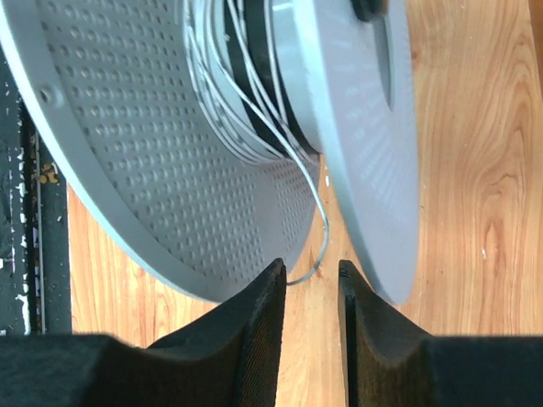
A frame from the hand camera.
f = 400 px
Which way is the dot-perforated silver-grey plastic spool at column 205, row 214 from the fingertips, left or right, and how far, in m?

left: 0.037

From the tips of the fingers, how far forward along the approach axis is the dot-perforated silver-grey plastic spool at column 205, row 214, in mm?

6

